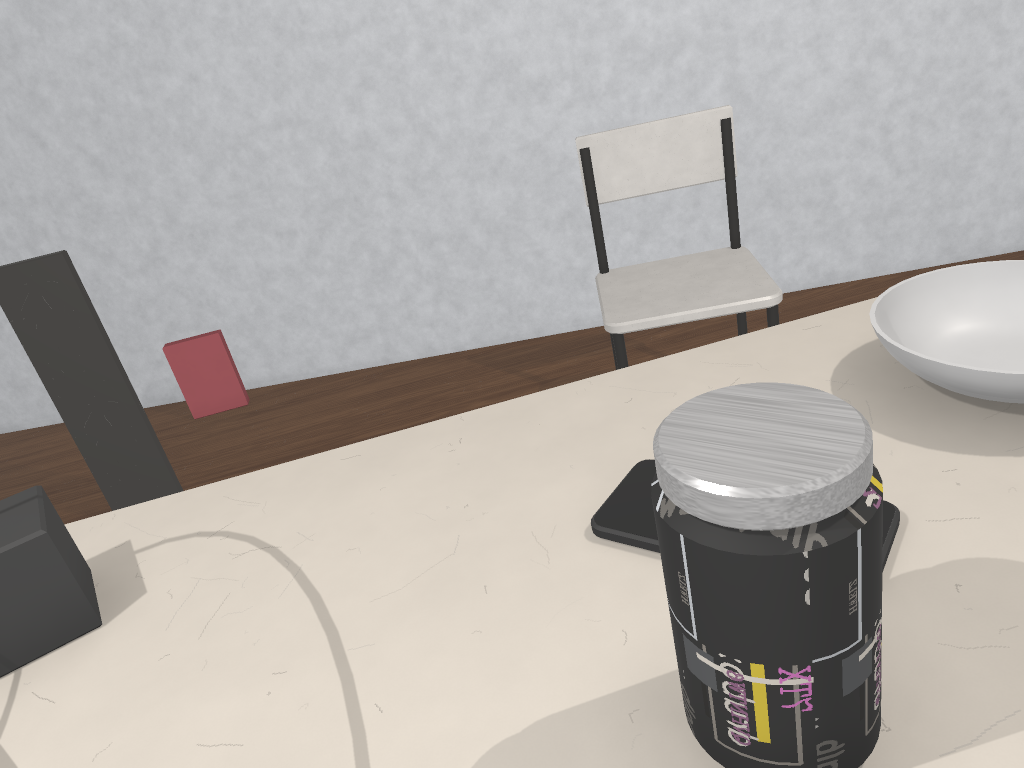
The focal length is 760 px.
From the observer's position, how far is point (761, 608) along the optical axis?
0.226 m

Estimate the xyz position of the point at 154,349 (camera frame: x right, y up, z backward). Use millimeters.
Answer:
(-1485, 143, -3164)

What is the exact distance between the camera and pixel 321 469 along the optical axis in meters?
0.539

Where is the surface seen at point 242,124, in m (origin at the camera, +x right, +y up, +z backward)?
(-0.970, 0.934, -2.740)

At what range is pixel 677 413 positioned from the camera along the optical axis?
256 mm

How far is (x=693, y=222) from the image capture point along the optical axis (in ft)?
9.338

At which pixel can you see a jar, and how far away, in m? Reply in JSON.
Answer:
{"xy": [773, 573], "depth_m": 0.219}

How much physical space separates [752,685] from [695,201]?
2.747 meters

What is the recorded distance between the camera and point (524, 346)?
3029 millimetres

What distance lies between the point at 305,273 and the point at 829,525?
2954 millimetres

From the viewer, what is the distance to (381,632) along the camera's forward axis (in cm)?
38.0

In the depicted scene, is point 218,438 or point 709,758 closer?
point 709,758

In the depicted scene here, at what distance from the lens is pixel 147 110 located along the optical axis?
273.0cm

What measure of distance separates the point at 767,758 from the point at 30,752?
1.088 ft

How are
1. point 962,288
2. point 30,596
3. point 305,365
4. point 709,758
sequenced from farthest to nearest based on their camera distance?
1. point 305,365
2. point 962,288
3. point 30,596
4. point 709,758

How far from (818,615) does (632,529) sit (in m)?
0.174

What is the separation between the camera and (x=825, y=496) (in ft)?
0.693

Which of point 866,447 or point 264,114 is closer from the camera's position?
point 866,447
